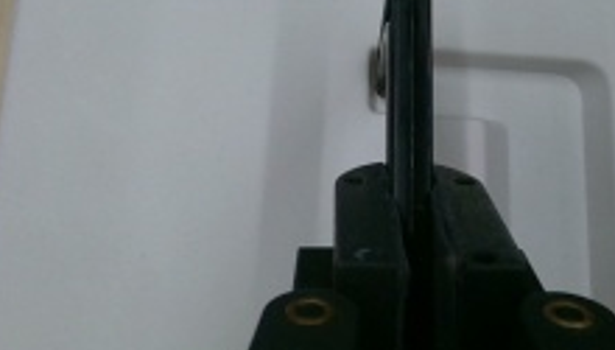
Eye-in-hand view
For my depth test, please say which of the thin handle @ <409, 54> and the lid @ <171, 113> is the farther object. lid
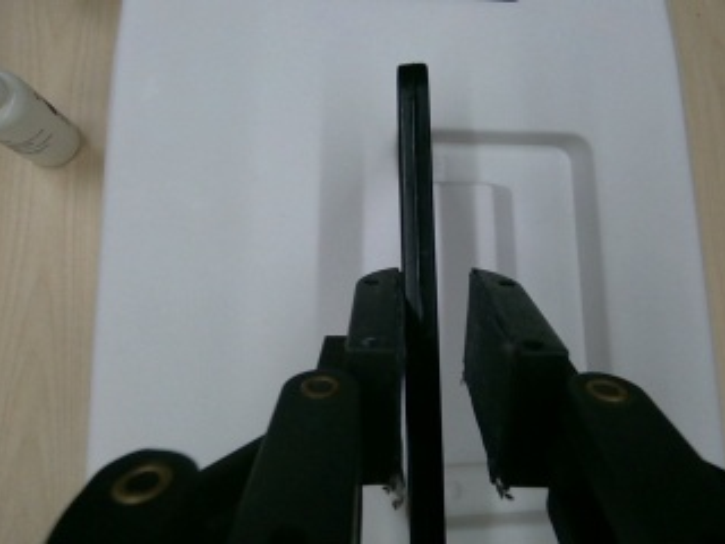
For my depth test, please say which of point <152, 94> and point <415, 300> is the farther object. point <152, 94>
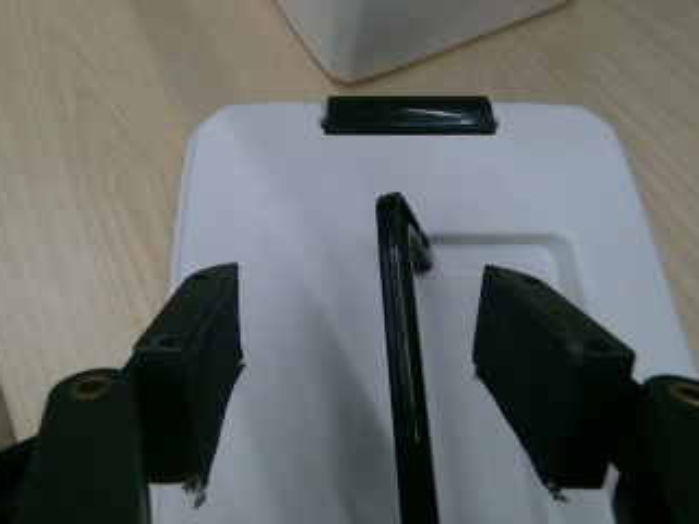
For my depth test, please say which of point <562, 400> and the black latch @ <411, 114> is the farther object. black latch @ <411, 114>
